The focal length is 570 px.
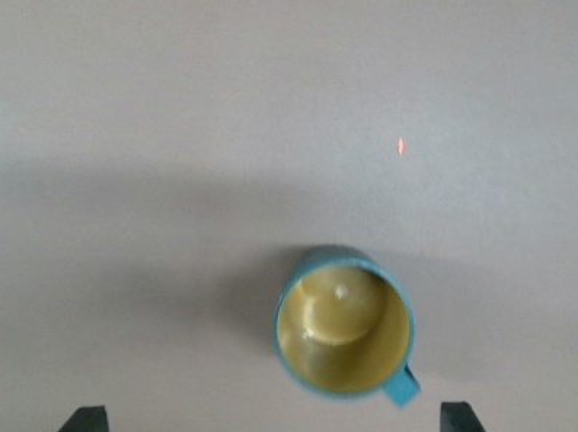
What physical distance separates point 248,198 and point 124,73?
0.13m

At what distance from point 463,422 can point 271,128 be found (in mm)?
303

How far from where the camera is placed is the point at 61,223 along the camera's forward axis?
42.1 centimetres

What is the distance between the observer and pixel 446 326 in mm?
411

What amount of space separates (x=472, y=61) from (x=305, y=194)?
0.505 feet

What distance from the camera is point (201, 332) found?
421mm

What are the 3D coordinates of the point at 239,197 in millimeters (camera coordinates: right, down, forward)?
(-36, -14, 413)

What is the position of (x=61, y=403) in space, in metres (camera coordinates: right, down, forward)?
(-0.170, 0.141, 0.429)

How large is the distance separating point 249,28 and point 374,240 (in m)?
0.18

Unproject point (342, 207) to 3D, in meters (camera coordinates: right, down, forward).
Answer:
(0.039, -0.006, 0.410)

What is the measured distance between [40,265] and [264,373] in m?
0.18

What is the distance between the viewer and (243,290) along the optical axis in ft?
1.37

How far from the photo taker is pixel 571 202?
1.317 feet

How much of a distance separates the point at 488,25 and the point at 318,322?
0.25 meters

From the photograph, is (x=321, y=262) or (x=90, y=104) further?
(x=90, y=104)

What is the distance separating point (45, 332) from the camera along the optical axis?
426 millimetres

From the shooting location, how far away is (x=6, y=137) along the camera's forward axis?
1.374 ft

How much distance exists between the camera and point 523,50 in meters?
0.40

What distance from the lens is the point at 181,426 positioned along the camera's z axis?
1.397 feet

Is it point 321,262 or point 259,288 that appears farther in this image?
point 259,288
